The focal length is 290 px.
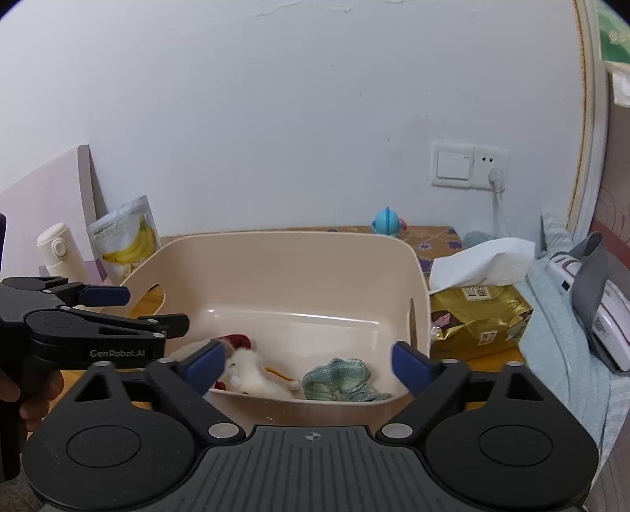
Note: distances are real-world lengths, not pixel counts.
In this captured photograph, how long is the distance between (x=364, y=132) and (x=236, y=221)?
0.328 m

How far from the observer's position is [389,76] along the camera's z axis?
42.2 centimetres

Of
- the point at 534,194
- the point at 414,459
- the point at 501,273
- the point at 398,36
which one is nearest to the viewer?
the point at 414,459

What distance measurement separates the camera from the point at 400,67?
408mm

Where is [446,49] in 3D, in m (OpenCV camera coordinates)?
(0.244, -0.413, 0.370)

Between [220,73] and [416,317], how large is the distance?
53.5 cm

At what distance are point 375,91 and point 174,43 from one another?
40.9cm

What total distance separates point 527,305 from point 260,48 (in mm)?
576

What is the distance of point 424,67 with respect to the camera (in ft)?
1.318

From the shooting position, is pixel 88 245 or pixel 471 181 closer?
pixel 471 181

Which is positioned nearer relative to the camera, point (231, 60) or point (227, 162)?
point (231, 60)

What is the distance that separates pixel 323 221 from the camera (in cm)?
60.6

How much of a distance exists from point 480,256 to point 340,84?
0.386 metres

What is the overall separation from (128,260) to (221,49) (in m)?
0.425

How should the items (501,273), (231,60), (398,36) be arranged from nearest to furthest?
1. (501,273)
2. (398,36)
3. (231,60)

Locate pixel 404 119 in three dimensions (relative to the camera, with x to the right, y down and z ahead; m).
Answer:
(0.171, -0.292, 0.466)

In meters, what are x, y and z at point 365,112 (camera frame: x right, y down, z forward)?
(0.098, -0.300, 0.469)

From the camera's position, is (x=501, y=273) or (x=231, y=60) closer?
(x=501, y=273)

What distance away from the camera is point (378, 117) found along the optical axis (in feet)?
1.547

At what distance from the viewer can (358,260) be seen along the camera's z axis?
12.80 inches

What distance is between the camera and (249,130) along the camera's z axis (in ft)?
1.662

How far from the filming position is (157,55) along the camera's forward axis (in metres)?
0.409

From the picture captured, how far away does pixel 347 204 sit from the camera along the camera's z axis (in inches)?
22.77
